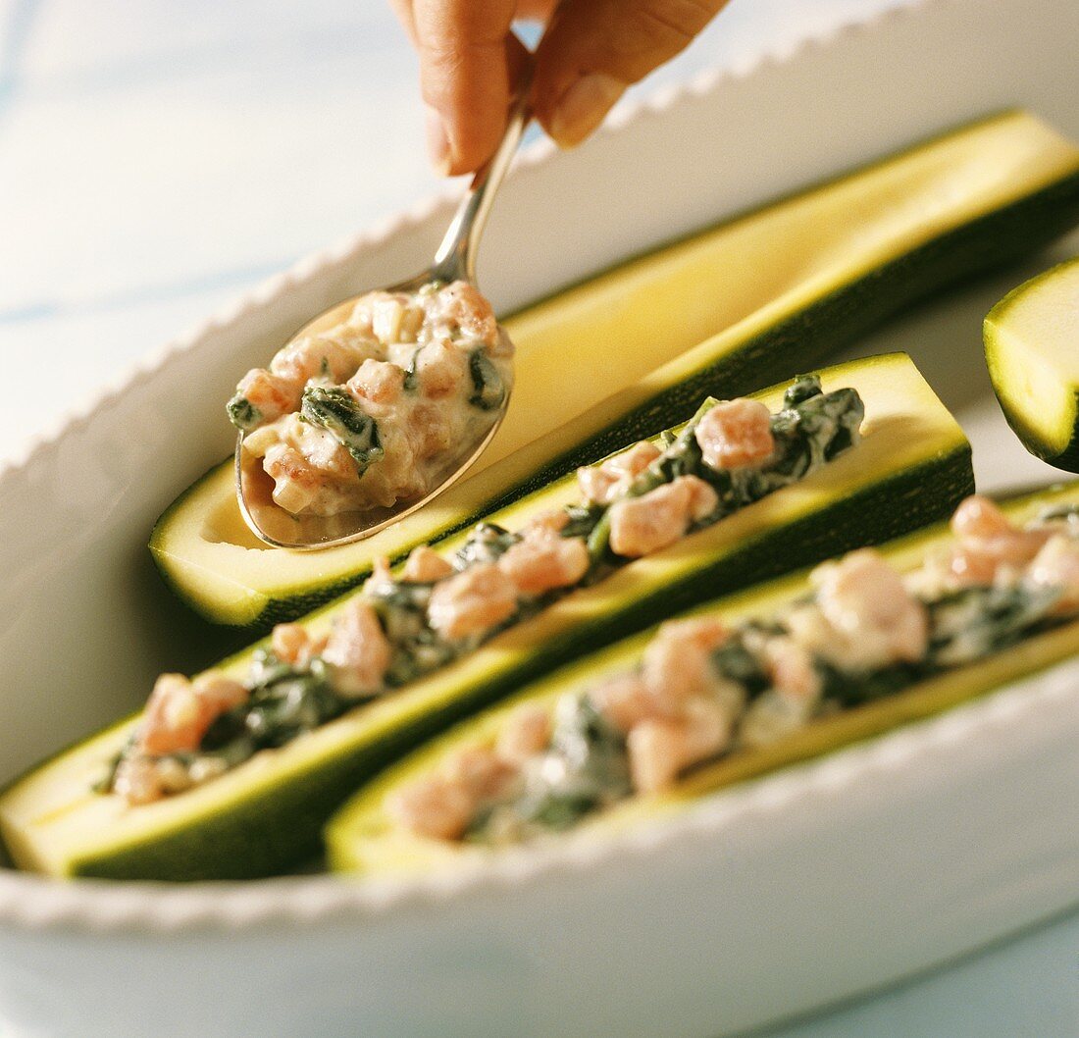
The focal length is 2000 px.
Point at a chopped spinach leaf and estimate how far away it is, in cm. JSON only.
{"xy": [343, 423], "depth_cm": 31.1}
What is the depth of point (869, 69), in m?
0.38
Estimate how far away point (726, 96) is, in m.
0.37
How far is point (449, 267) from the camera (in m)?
0.35
